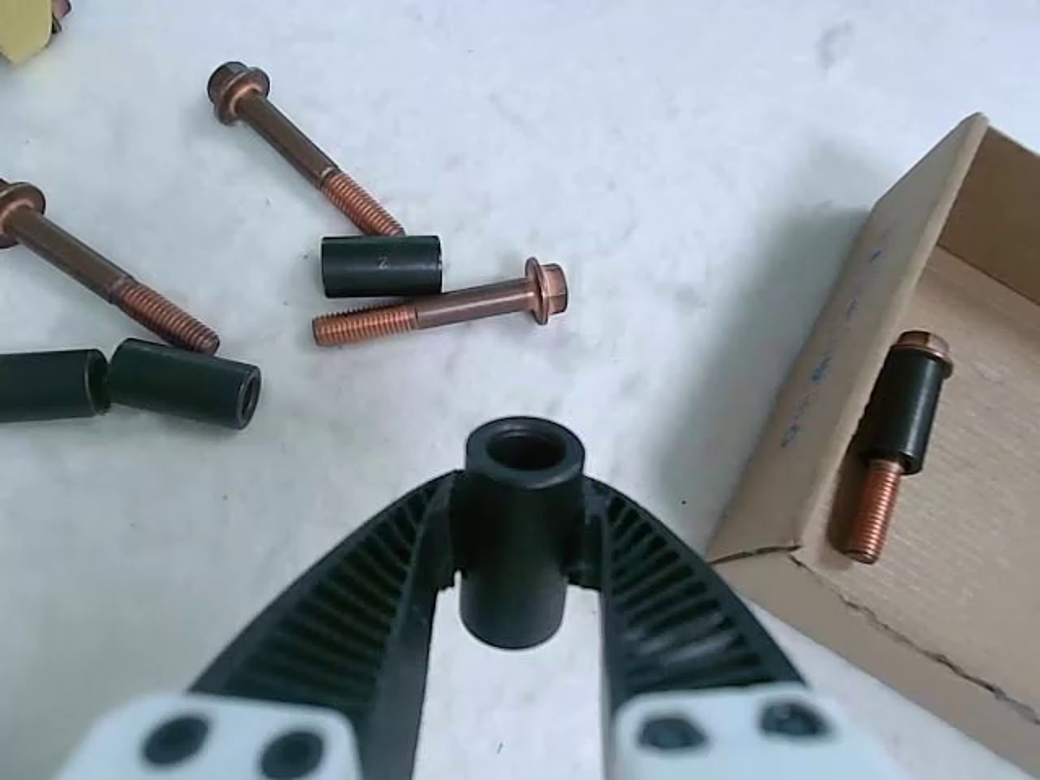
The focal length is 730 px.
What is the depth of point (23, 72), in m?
0.22
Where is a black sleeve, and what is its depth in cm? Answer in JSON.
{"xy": [520, 561], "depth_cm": 12.0}
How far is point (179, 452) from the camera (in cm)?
19.0
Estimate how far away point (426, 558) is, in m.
0.11
